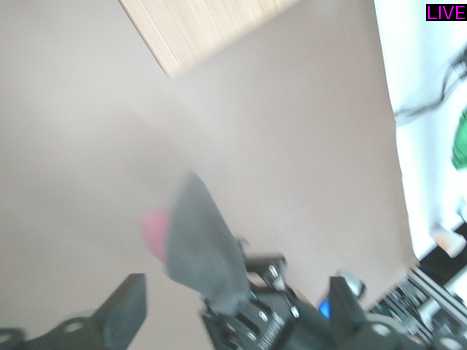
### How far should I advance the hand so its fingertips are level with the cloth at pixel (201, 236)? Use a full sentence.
Moving straight along its axis, the tool tip reaches the level of the cloth at pixel (201, 236) after 91 millimetres.

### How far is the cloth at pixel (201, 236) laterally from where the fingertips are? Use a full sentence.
To be in line with the cloth at pixel (201, 236), the fingertips should slide 34 millimetres to the left.

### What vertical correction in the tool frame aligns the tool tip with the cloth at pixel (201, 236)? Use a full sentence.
The up/down move of the end effector in its own frame that lines it up with the cloth at pixel (201, 236) is 4 millimetres up.

